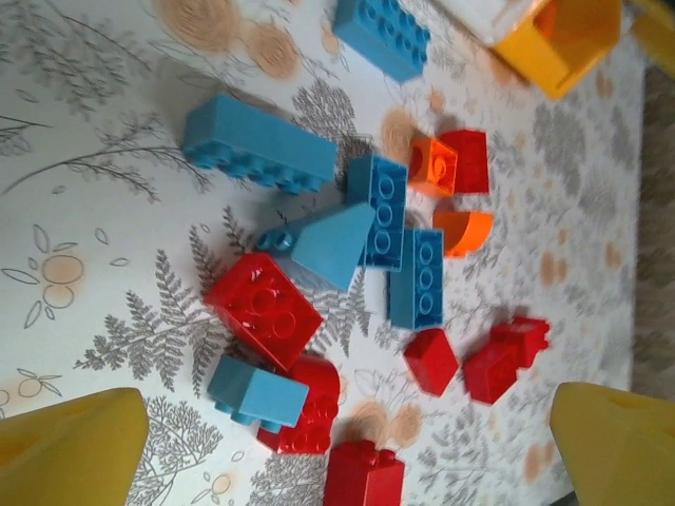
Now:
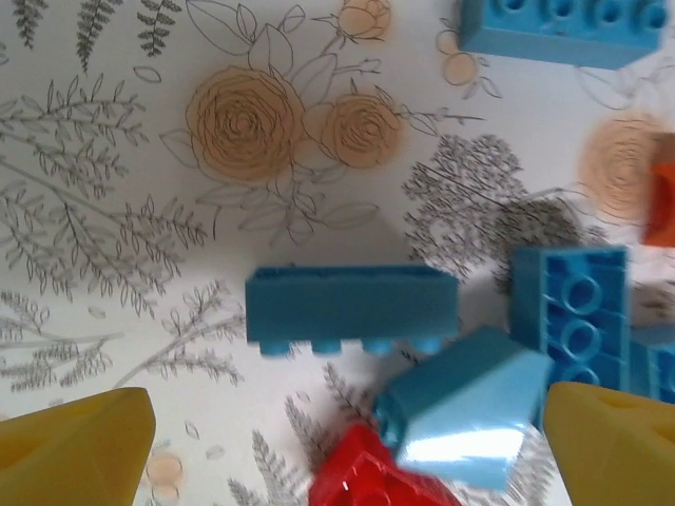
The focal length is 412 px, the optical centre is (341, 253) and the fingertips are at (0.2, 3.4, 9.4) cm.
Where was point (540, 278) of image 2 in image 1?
[370, 168]
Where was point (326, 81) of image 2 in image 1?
[257, 9]
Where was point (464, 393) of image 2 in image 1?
[333, 217]
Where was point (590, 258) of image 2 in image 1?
[390, 169]
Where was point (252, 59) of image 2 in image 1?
out of view
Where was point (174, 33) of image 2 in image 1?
out of view
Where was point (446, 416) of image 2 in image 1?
[322, 231]
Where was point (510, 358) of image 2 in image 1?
[356, 204]
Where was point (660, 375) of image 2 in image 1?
[417, 247]
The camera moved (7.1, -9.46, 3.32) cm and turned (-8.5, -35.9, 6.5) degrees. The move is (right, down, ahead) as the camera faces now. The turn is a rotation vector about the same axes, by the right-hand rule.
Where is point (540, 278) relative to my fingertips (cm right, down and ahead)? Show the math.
Same point in image 1: (370, 168)
Lens distortion: small
Corrected for the turn = (370, 168) rotated by (8.5, 35.9, -6.5) degrees = (677, 41)
Shift in y = 41 - 278 = -237 px
Pixels from centre = 41 - 253 = -212 px
Depth = (focal length * move down - pixels from centre * move ahead) / shift = (412 * (-9.46) - (-212) * 3.32) / (-237) = (-3897.52 - (-703.84)) / (-237) = -3193.68 / (-237) = 13.5 cm
Right of the camera = (x - centre x) * depth / focal length = (540 - 341) * 13.5 / 412 = 6.5 cm
Down from the camera = (y - centre y) * depth / focal length = (278 - 253) * 13.5 / 412 = 0.8 cm
Offset = (right, down, depth) - fingertips = (6.5, 0.8, 13.5) - (0.2, 3.4, 9.4) = (6.3, -2.6, 4.1) cm
Would the fingertips close on that exact spot? no
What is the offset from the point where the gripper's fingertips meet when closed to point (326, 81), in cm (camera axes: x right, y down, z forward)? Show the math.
Same point in image 1: (257, 9)
Lens distortion: small
Corrected for the turn = (257, 9) rotated by (8.5, 35.9, -6.5) degrees = (495, -103)
Shift in y = -103 - 81 = -184 px
Pixels from centre = -103 - 253 = -356 px
Depth = (focal length * move down - pixels from centre * move ahead) / shift = (412 * (-9.46) - (-356) * 3.32) / (-184) = (-3897.52 - (-1181.92)) / (-184) = -2715.6 / (-184) = 14.8 cm
Right of the camera = (x - centre x) * depth / focal length = (326 - 341) * 14.8 / 412 = -0.5 cm
Down from the camera = (y - centre y) * depth / focal length = (81 - 253) * 14.8 / 412 = -6.2 cm
Offset = (right, down, depth) - fingertips = (-0.5, -6.2, 14.8) - (0.2, 3.4, 9.4) = (-0.7, -9.6, 5.4) cm
Would the fingertips close on that exact spot? no
